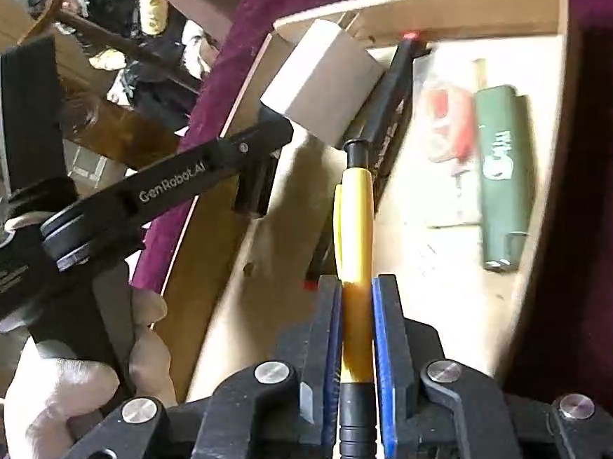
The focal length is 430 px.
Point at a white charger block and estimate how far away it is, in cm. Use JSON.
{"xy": [323, 84], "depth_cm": 21.8}
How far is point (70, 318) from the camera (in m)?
0.140
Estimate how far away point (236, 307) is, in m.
0.249
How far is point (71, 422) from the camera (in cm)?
13.4
